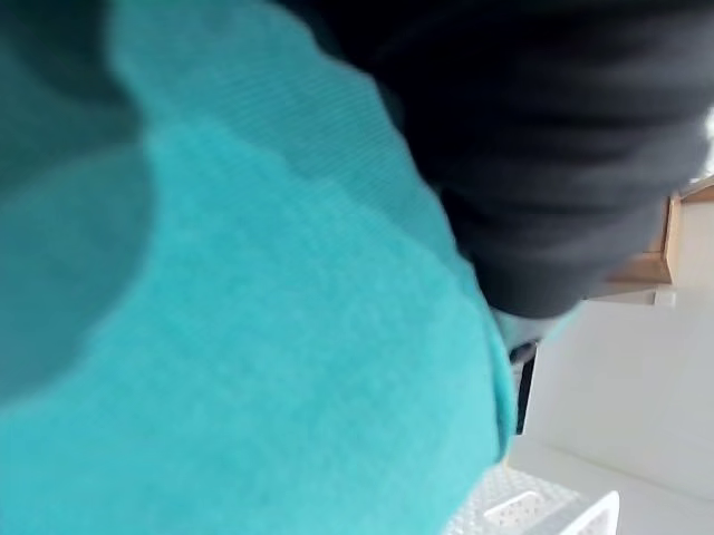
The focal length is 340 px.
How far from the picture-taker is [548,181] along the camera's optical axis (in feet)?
0.219

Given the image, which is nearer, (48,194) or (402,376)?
(48,194)

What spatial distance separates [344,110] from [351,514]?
89 mm

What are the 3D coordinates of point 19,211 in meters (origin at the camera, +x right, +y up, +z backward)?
(-0.049, 0.009, -0.047)

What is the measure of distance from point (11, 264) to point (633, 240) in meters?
0.114

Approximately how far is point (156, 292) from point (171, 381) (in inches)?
0.64

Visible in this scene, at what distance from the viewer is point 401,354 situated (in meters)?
0.077

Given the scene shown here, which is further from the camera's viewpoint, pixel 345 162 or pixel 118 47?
pixel 345 162

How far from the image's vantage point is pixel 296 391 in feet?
0.229

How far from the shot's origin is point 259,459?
0.068m

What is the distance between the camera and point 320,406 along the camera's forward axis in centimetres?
7.2

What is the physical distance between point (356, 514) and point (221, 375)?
4.9 centimetres

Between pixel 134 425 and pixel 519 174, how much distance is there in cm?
8.5

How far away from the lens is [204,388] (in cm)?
6.2

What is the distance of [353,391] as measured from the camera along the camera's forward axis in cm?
7.5

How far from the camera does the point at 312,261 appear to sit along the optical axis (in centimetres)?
6.6

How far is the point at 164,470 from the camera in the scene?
0.200 ft

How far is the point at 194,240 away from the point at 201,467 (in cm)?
4.3

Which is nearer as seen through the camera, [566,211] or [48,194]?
[48,194]

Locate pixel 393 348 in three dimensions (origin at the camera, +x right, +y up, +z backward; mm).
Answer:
(6, -16, -76)

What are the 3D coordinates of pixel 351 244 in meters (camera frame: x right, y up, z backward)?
(-0.003, 0.007, -0.068)
